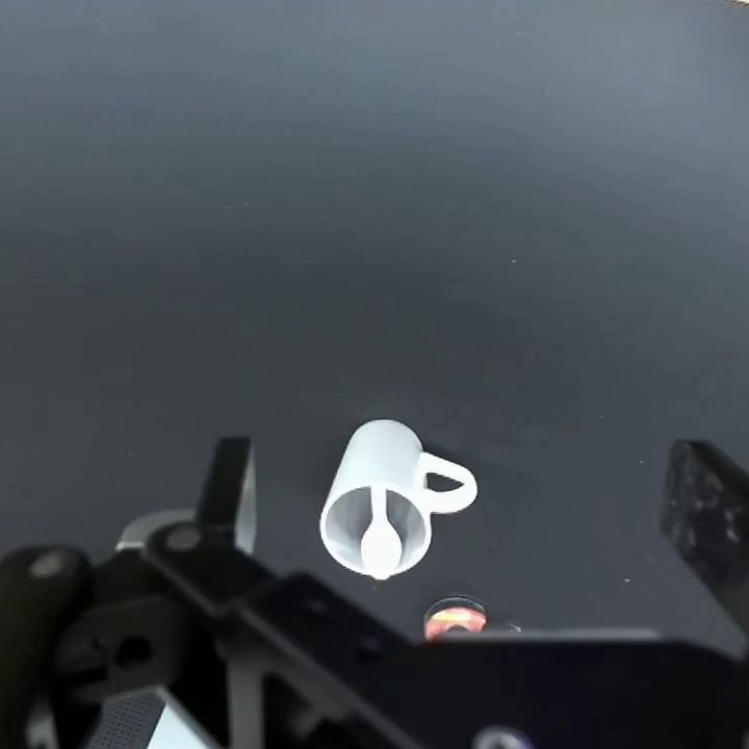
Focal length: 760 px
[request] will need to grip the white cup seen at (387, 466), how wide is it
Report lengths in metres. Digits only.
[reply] 0.089
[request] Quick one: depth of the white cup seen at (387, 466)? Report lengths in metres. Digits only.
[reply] 0.603
